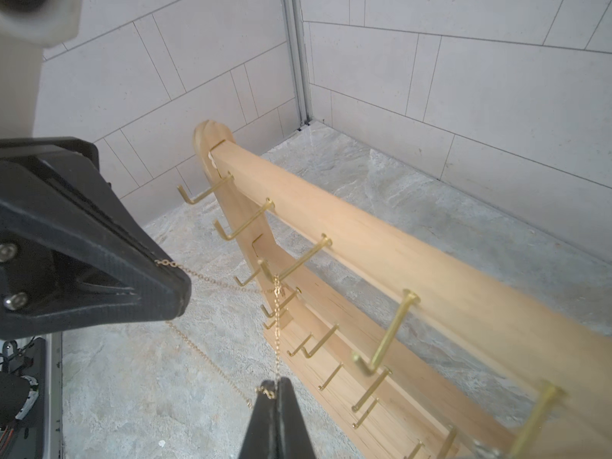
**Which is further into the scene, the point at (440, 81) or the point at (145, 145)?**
The point at (145, 145)

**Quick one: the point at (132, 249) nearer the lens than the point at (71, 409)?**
Yes

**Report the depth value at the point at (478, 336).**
8.3 centimetres

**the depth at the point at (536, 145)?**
39.8 centimetres

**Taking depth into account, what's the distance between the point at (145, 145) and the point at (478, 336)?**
67.0 centimetres

